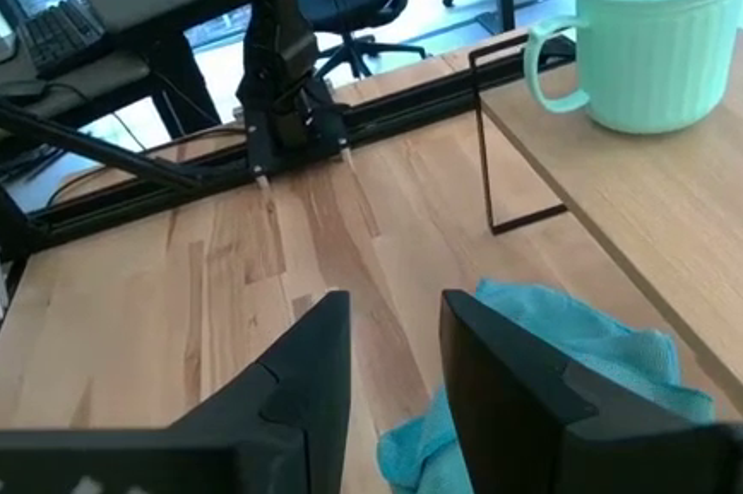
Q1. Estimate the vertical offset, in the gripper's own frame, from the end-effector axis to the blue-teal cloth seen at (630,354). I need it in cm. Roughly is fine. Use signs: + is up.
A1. -16

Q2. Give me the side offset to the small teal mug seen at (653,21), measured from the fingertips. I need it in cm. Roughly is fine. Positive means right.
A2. +15

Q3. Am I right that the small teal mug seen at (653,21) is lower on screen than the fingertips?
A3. no

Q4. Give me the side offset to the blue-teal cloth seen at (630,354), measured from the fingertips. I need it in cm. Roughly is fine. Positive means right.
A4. +18

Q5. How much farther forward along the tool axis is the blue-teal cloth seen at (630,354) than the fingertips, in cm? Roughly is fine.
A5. 22

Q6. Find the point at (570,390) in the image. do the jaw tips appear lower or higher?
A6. higher

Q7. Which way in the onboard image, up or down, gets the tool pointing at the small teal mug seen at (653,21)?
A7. up

